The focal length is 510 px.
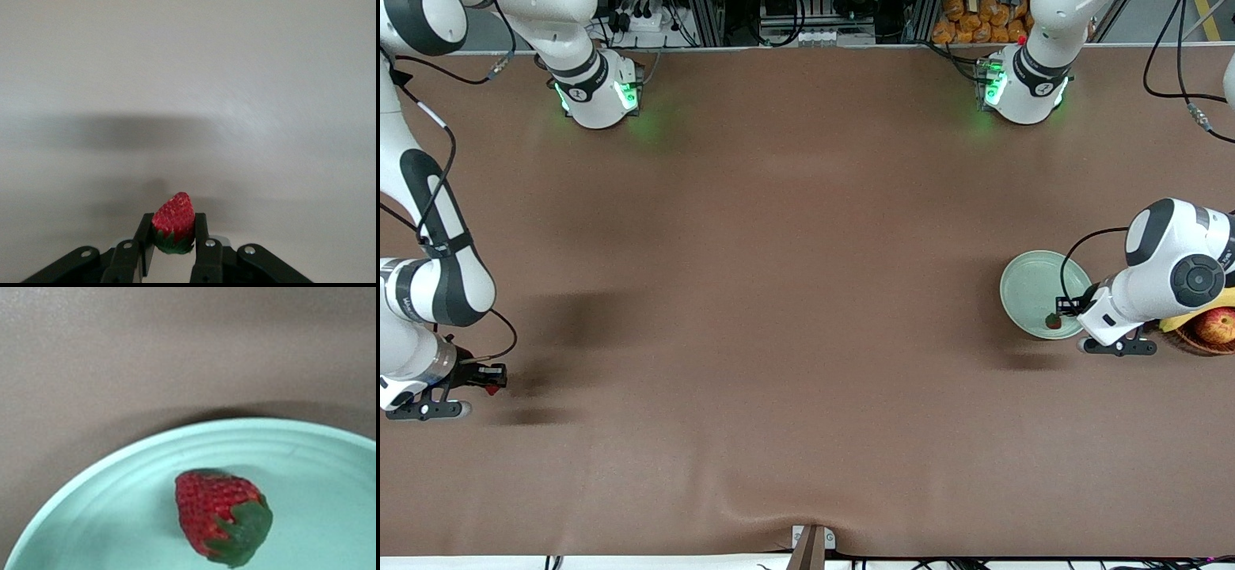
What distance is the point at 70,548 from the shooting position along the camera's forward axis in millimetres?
200

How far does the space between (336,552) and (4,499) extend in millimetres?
136

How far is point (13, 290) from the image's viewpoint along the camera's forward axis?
179mm

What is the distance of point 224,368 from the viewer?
0.607ft

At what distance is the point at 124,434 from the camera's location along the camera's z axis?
19.5cm

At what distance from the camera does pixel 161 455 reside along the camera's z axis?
181 mm

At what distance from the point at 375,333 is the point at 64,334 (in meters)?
0.112

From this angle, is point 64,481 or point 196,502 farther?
point 64,481

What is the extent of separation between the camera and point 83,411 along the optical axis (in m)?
0.192

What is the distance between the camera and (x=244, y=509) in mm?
166

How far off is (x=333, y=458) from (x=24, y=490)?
12.1 centimetres

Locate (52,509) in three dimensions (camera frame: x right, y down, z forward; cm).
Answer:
(-4.7, 2.8, 17.5)

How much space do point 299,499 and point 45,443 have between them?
0.101 m

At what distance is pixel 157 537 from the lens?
20.4cm

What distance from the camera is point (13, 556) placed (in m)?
0.183

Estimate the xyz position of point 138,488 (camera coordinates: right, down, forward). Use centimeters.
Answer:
(-1.9, 2.2, 19.2)

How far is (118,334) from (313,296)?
71 millimetres

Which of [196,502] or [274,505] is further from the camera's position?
[274,505]

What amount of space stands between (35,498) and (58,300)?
7.9 cm

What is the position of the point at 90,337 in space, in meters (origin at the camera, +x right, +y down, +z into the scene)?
(-0.035, -0.033, 0.183)

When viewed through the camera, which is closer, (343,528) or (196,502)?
(196,502)
